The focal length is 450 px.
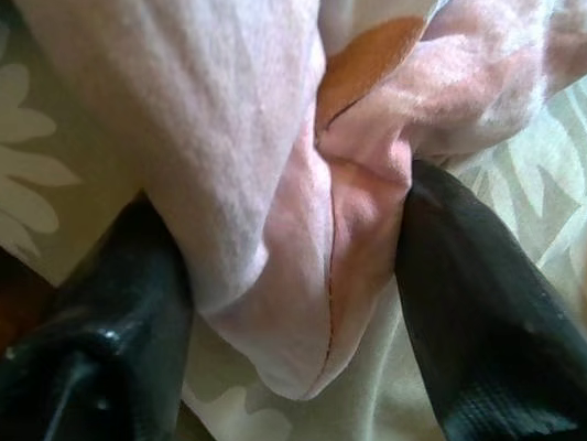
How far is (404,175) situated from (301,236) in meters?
0.02

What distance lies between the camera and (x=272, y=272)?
0.256 feet

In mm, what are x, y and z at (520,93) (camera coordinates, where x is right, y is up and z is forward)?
(44, 25, 86)

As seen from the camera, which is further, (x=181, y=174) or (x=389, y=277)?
(x=389, y=277)

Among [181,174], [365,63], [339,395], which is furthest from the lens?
[339,395]

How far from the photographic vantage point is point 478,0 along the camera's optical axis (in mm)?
84

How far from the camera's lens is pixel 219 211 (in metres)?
0.06

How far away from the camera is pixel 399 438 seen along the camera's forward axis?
0.12 metres

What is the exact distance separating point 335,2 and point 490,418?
0.234 feet

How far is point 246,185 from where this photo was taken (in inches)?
2.44

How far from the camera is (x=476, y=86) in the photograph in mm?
81

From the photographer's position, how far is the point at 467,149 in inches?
3.70

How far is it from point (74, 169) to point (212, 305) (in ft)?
0.18

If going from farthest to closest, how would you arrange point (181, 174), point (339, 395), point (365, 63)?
point (339, 395) > point (365, 63) > point (181, 174)

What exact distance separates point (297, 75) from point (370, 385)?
0.254 ft

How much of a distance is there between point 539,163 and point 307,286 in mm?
80

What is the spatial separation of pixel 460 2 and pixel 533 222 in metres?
0.06

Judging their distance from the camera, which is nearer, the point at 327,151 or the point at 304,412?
the point at 327,151

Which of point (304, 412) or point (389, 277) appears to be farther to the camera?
point (304, 412)

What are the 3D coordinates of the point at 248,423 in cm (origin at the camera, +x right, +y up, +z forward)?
(-1.3, -5.7, 12.2)

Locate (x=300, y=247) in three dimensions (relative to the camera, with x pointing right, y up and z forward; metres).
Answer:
(0.001, -0.005, 0.077)

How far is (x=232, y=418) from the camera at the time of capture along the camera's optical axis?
0.401 ft

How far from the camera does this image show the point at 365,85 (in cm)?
7.8
